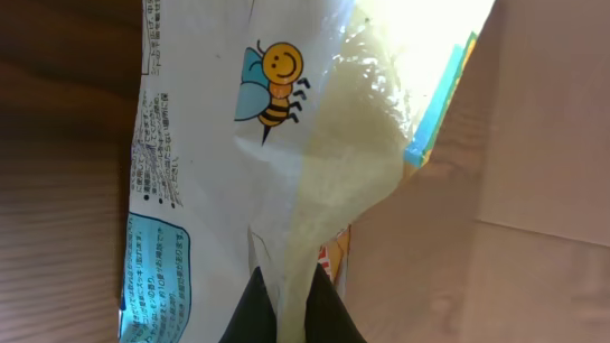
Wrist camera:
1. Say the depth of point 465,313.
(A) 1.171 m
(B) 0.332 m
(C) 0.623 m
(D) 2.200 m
(C)
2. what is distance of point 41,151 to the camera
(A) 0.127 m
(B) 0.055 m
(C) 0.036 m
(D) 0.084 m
(A)
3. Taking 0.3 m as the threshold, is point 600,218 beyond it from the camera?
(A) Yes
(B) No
(A)
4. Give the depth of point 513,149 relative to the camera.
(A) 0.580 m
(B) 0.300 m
(A)
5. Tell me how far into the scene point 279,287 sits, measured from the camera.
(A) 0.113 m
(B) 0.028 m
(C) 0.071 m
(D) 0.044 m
(C)
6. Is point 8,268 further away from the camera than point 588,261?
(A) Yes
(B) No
(B)
